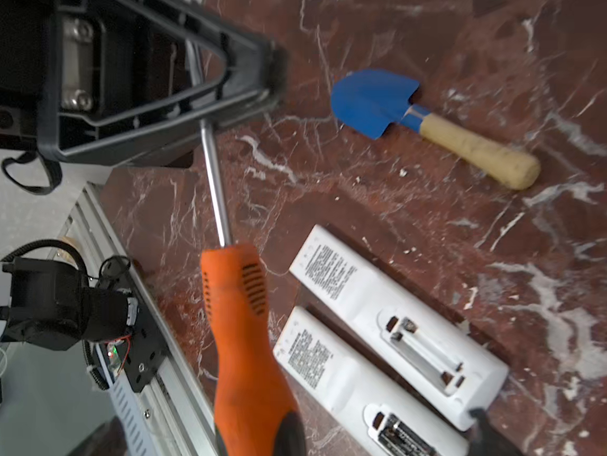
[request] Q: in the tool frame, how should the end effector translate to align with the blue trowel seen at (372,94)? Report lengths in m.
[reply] right 0.081 meters / up 0.047 meters
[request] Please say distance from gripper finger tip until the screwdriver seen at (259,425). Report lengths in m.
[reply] about 0.023 meters
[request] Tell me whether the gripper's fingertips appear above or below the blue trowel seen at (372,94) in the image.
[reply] below
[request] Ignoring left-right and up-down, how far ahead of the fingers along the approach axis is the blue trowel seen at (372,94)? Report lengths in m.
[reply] about 0.296 meters
